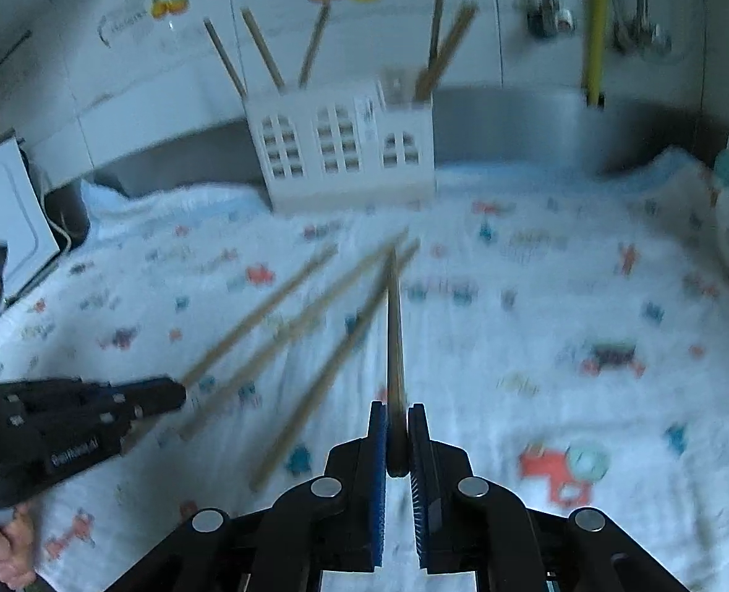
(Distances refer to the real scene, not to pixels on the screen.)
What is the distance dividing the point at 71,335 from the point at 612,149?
0.687 meters

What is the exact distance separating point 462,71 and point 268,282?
1.145 feet

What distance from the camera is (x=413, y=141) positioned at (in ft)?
1.190

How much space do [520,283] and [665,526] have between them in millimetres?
194

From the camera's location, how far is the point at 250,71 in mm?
430

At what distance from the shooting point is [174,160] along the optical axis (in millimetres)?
493

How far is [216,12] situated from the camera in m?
0.375

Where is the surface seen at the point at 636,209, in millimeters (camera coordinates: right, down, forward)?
(298, -102, 335)

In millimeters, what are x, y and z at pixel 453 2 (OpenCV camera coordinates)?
(99, -359, 351)

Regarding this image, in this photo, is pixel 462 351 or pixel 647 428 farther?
pixel 462 351

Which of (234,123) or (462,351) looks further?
(234,123)

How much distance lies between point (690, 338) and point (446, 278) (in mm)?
190

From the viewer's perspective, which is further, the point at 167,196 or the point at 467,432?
the point at 167,196

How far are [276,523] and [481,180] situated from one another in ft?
1.440

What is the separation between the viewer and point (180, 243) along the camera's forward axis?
0.424m

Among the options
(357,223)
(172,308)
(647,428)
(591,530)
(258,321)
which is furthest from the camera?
(357,223)

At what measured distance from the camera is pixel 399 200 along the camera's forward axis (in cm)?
40.2

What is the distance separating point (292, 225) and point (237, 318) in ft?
0.493

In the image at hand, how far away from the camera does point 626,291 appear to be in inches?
9.32

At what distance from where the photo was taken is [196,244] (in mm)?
413

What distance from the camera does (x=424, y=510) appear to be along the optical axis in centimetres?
7.5

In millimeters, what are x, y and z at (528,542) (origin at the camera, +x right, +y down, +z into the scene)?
(31, 48, 57)

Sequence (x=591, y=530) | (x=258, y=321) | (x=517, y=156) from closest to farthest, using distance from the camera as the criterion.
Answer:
(x=591, y=530) < (x=258, y=321) < (x=517, y=156)
